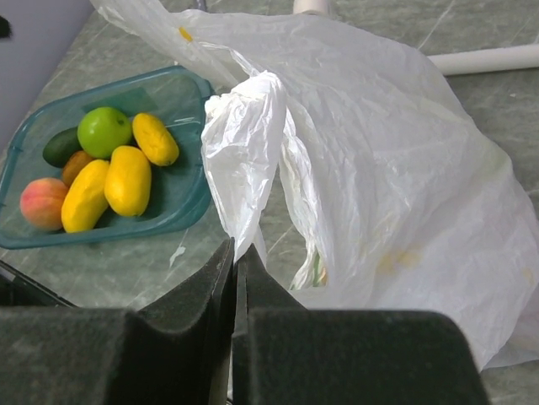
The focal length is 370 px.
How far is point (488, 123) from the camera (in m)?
0.416
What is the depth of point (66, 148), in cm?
59.0
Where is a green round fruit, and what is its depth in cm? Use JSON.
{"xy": [104, 132], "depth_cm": 55.2}
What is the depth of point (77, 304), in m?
0.522
